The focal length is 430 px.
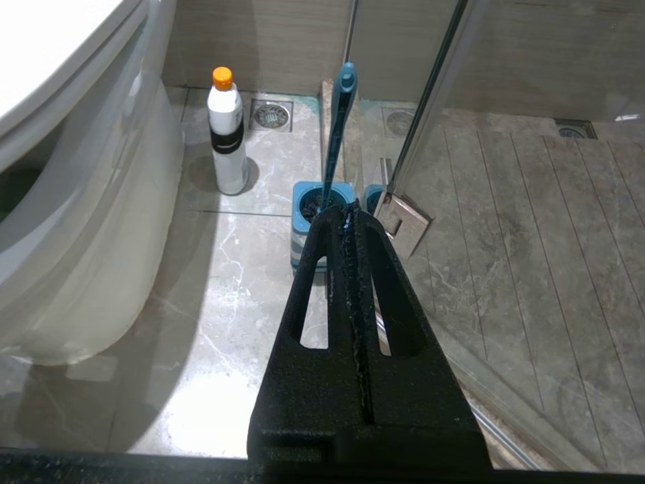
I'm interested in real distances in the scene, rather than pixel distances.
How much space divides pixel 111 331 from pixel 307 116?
0.65m

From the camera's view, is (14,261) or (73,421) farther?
(73,421)

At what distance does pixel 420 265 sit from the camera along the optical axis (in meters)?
0.57

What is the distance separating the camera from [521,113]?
14.24 inches

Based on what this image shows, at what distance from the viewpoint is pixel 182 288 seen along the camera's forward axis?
78.1 centimetres

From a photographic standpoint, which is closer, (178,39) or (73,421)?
(73,421)

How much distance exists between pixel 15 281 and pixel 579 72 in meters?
0.48

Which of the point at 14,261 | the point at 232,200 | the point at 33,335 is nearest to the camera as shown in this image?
the point at 14,261

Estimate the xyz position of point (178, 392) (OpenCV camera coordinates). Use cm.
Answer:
(-23.5, 24.5, 69.0)

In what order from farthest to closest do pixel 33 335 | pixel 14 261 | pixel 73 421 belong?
pixel 73 421, pixel 33 335, pixel 14 261

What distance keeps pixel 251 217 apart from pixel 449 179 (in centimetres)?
50.9

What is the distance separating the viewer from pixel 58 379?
684 mm

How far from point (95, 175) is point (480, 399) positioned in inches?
24.36

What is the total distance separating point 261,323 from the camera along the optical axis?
76.8 cm

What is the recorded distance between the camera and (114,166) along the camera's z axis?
1.502 feet

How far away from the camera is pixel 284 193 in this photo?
36.16 inches

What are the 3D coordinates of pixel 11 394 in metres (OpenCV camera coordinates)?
(-0.500, 0.245, 0.663)

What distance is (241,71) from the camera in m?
1.01

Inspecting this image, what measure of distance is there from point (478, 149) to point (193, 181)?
0.65m

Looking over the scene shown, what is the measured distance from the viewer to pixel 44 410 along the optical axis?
2.160ft

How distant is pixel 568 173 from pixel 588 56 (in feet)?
0.35

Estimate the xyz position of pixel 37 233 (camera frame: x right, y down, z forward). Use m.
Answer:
(-0.249, -0.007, 0.364)

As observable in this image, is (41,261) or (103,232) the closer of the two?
(41,261)
